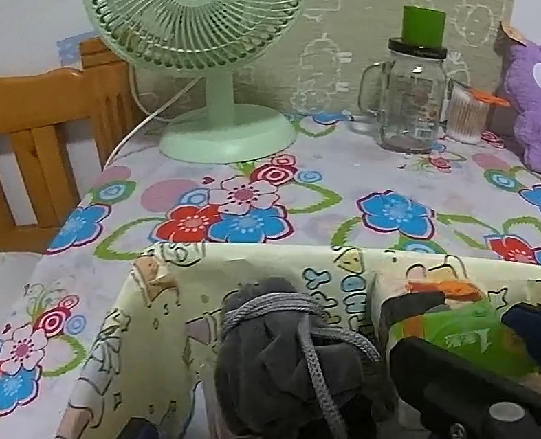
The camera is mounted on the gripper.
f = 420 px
[request] Check whether pixel [185, 93] lies at a greater depth than pixel [515, 401].
[reply] Yes
[request] Is pixel [212, 39] more remote from the camera than pixel [227, 291]?
[reply] Yes
[request] How far is pixel [486, 30] away from pixel [436, 61]?
[reply] 19.2 centimeters
[request] How far back from the lens is pixel [486, 30]?
[reply] 55.1 centimeters
[request] Tell me how far into the scene pixel [436, 61] sits, measured from the camera.
[reply] 46.0 centimeters
[request] What's the range from the camera to pixel [197, 13]?
[reply] 35.6 centimeters
